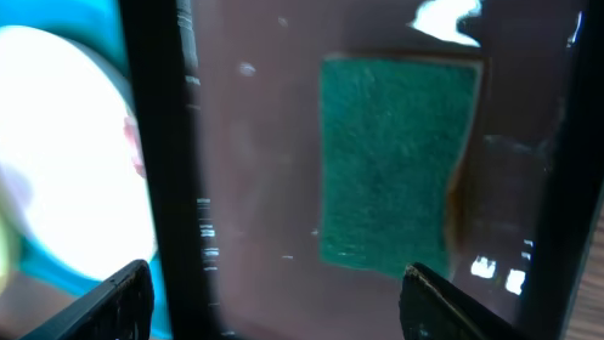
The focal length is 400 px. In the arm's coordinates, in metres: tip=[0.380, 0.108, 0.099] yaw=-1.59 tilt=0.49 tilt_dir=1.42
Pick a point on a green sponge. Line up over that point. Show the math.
Green sponge: at (394, 164)
Going straight down, the gripper lands at: (367, 164)
Gap right in the image ≈ 0.011 m
Gap up in the image ≈ 0.002 m
Image right, in the arm's axes = (cos(yaw), sin(yaw)) = (cos(-1.59), sin(-1.59)) = (-0.019, -1.000)
Image up, in the arm's axes = (-sin(yaw), cos(yaw)) = (1.000, -0.019)
Move = gap right × image right + gap up × image up = 0.011 × (-0.019, -1.000) + 0.002 × (1.000, -0.019) = (0.002, -0.011) m
Goal = tip + move = (0.380, 0.108) + (0.002, -0.011) = (0.382, 0.097) m
Distance to move = √(0.002² + (-0.011)²) = 0.011 m
Lined up already (within 0.02 m)? 0.011 < 0.02, so yes
